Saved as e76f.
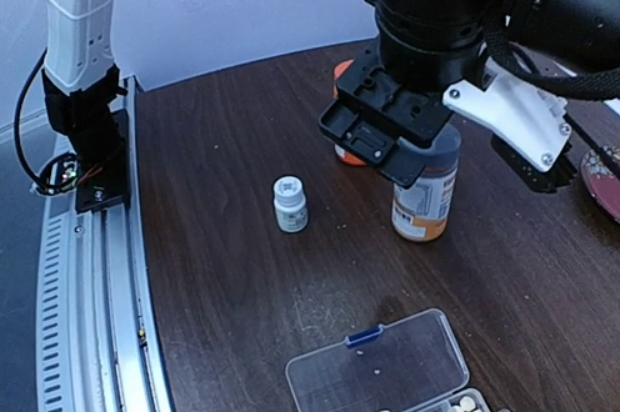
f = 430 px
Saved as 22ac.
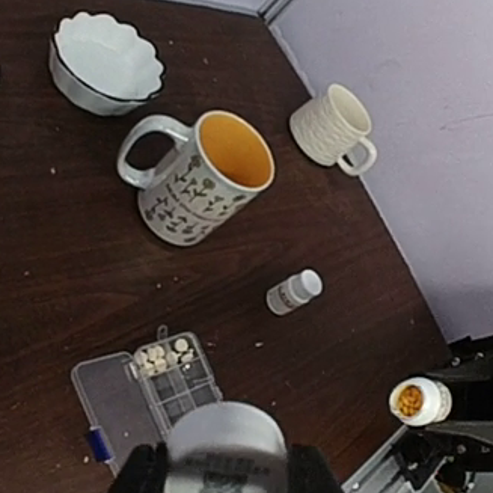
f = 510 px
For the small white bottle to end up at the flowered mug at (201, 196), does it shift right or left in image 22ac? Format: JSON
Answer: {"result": "left"}
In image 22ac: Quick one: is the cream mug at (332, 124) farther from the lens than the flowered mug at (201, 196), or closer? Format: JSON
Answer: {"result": "farther"}
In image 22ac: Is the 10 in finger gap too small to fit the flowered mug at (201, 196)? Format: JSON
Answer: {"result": false}
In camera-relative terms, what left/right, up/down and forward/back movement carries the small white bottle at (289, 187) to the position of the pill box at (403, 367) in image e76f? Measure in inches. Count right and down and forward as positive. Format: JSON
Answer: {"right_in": 3.8, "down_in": 5.9, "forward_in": -2.0}
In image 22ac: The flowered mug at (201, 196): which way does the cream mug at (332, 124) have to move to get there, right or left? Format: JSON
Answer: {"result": "left"}
